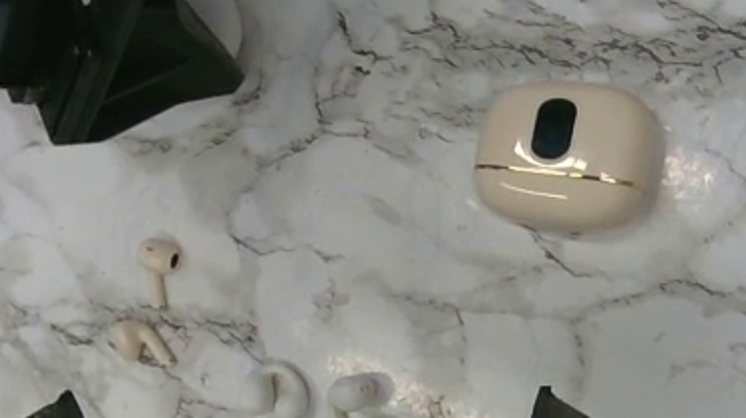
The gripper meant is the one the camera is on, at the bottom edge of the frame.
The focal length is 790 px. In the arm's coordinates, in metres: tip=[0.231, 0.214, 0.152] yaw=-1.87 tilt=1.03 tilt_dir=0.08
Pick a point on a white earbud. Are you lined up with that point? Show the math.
White earbud: at (276, 388)
Going straight down, the gripper lands at: (532, 384)
Offset right in the picture ≈ -0.105 m
Offset up in the picture ≈ -0.003 m
Picture right, in the arm's axes = (cos(yaw), sin(yaw)) = (cos(-1.87), sin(-1.87)) = (-0.295, -0.956)
Picture up, in the arm's axes = (-sin(yaw), cos(yaw)) = (0.956, -0.295)
Move = offset right · picture right + offset up · picture up = -0.105 · (-0.295, -0.956) + (-0.003) · (0.956, -0.295) = (0.028, 0.101) m
Goal = tip + move = (0.231, 0.214) + (0.028, 0.101) = (0.259, 0.315) m
Length of the move = √(0.028² + 0.101²) = 0.105 m
Lined up (within 0.02 m)? 0.105 ≥ 0.02, so no
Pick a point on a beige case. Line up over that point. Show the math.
Beige case: at (602, 185)
Going straight down, the gripper lands at: (532, 384)
Offset right in the picture ≈ 0.030 m
Offset up in the picture ≈ 0.060 m
Picture right, in the arm's axes = (cos(yaw), sin(yaw)) = (cos(-1.87), sin(-1.87)) = (-0.295, -0.956)
Picture up, in the arm's axes = (-sin(yaw), cos(yaw)) = (0.956, -0.295)
Move = offset right · picture right + offset up · picture up = 0.030 · (-0.295, -0.956) + 0.060 · (0.956, -0.295) = (0.049, -0.046) m
Goal = tip + move = (0.231, 0.214) + (0.049, -0.046) = (0.280, 0.168) m
Length of the move = √(0.049² + (-0.046)²) = 0.067 m
Lined up already (within 0.02 m)? 0.067 ≥ 0.02, so no
